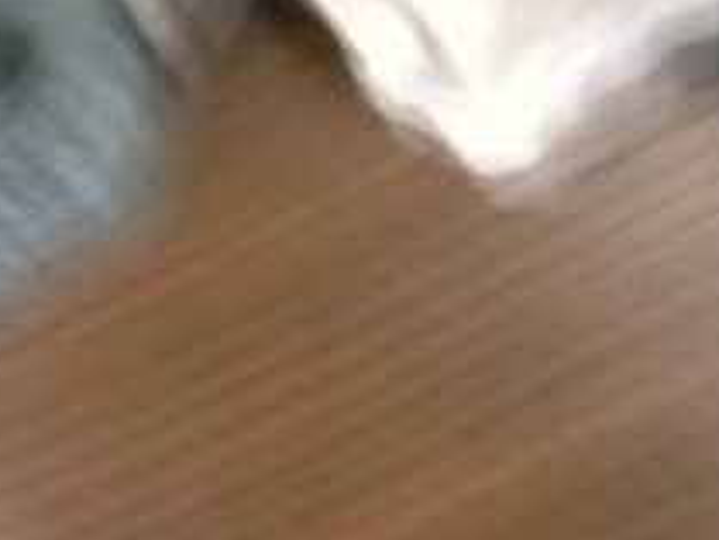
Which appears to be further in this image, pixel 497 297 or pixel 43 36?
pixel 497 297

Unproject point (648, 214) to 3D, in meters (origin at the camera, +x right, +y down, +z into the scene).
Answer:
(0.059, -0.012, 0.257)

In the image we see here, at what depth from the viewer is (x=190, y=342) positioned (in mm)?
236

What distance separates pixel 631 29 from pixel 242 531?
0.442 feet

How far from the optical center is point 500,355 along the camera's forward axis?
0.260 metres

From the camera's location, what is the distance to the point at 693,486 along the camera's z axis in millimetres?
290

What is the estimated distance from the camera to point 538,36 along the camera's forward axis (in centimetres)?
22.6

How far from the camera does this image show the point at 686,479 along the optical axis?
288 millimetres

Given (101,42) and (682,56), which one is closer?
(101,42)

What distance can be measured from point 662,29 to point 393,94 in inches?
2.19

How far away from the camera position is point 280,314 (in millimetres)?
240

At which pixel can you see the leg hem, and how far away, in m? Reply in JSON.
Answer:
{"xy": [39, 46], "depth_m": 0.198}

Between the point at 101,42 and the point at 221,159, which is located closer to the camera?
the point at 101,42

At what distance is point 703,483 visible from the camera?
0.951ft

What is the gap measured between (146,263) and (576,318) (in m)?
0.097

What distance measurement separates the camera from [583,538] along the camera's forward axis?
28.6cm

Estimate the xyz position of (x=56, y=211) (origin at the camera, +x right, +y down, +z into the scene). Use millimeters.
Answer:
(-60, -12, 215)

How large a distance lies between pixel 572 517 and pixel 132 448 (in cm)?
10.8
